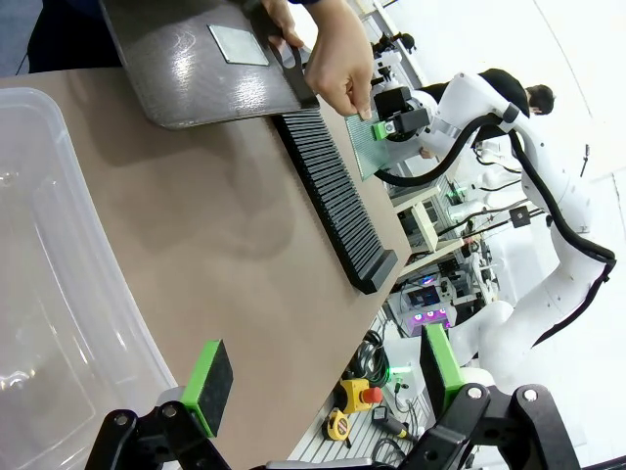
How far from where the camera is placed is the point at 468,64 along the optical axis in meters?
2.526

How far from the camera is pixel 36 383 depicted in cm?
22.8

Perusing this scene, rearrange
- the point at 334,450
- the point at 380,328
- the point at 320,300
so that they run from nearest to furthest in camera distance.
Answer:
1. the point at 320,300
2. the point at 334,450
3. the point at 380,328

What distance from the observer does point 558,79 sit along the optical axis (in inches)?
88.44

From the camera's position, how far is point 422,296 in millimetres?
2535

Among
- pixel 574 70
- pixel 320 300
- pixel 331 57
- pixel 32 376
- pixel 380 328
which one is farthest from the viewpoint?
pixel 574 70

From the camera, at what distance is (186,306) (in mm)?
398

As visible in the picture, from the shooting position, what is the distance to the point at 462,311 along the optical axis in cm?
240.4

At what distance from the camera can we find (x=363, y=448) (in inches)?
31.56

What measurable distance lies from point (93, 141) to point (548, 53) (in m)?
3.242

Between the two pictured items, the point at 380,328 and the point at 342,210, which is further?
the point at 380,328

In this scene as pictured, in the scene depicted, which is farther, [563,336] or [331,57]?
[563,336]

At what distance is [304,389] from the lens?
1.699 feet

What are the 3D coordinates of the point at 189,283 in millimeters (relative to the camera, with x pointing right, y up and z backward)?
(-151, -53, -413)

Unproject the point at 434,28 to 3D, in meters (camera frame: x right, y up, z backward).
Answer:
(1.040, 1.801, -2.530)

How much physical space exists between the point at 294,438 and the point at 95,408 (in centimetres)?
29.6

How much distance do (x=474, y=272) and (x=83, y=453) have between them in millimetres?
2436

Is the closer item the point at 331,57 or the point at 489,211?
the point at 331,57

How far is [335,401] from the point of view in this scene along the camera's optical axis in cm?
75.6

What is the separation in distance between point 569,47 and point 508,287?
2.237 metres

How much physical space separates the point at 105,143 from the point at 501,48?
3.085 metres

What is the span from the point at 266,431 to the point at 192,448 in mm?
403

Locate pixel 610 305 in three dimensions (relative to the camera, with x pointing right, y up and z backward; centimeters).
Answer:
(248.8, -54.0, -217.2)
